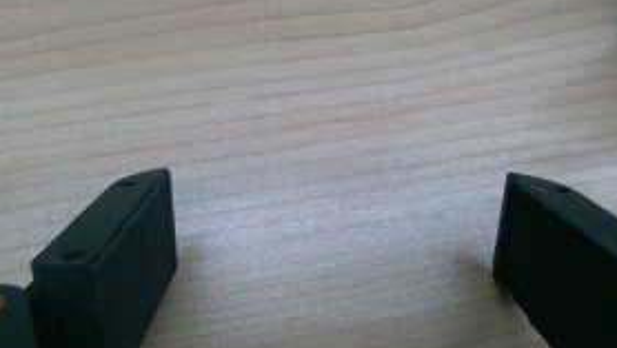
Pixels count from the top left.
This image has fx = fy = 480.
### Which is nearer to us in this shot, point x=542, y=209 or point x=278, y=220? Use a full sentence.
In the comparison between point x=542, y=209 and point x=278, y=220, the closer to the camera is point x=542, y=209.

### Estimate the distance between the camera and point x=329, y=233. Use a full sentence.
Judging by eye, point x=329, y=233 is 0.114 meters from the camera.

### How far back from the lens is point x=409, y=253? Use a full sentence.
Measured from the camera, point x=409, y=253 is 0.112 meters away.

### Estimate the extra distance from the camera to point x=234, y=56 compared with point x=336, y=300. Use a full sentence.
The depth offset of point x=234, y=56 relative to point x=336, y=300 is 0.032 meters.

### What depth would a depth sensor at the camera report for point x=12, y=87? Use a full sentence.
From the viewpoint of this photo, point x=12, y=87 is 0.129 meters away.

